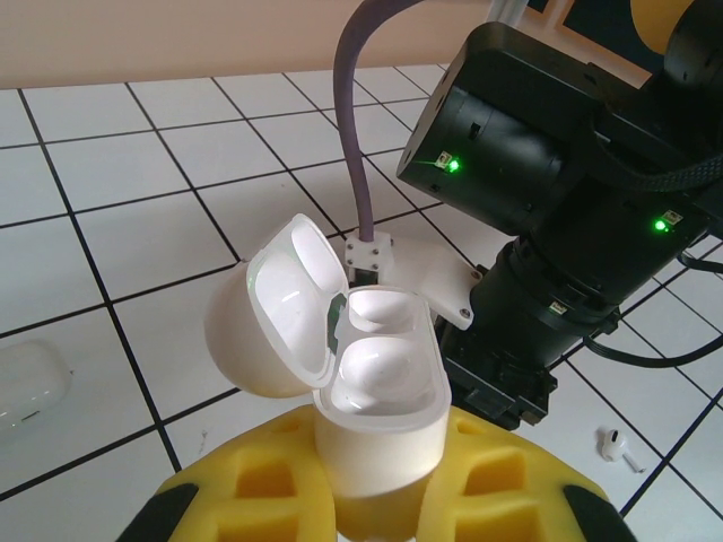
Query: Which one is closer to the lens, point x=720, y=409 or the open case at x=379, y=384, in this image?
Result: the open case at x=379, y=384
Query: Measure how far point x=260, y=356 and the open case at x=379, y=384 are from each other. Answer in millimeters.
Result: approximately 24 mm
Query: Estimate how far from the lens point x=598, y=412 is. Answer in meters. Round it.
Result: approximately 0.35 m
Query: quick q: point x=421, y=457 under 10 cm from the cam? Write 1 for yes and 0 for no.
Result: 1
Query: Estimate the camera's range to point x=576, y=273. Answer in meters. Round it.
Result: approximately 0.19 m
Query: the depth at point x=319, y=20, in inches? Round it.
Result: approximately 24 in
